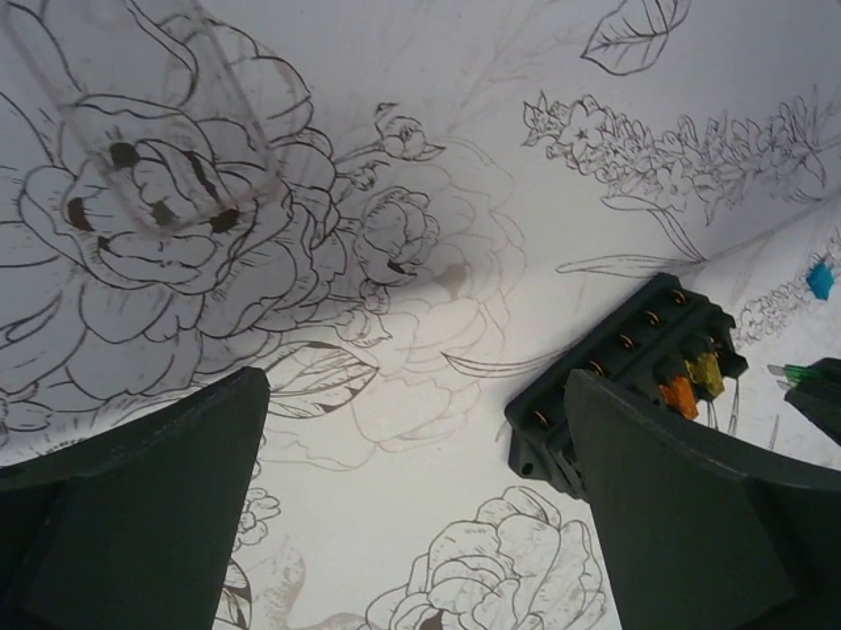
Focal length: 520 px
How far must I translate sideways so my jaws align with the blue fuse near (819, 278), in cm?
Right: 21.5cm.
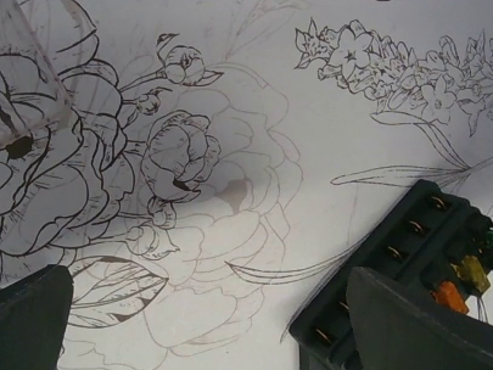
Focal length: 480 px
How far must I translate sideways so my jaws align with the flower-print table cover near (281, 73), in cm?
Right: 3.2cm.
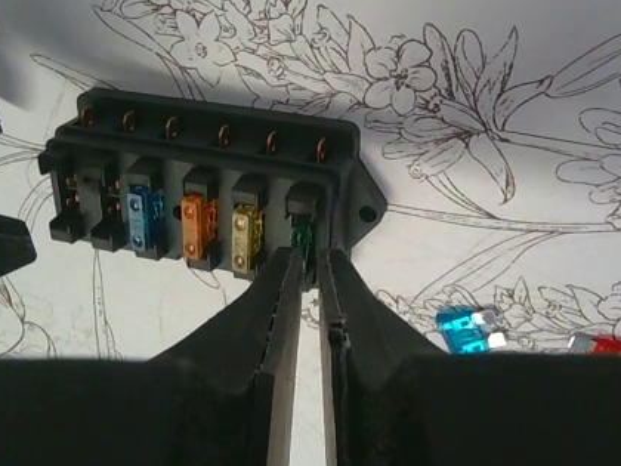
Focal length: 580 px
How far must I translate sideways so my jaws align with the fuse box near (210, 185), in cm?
Left: 2.5cm.
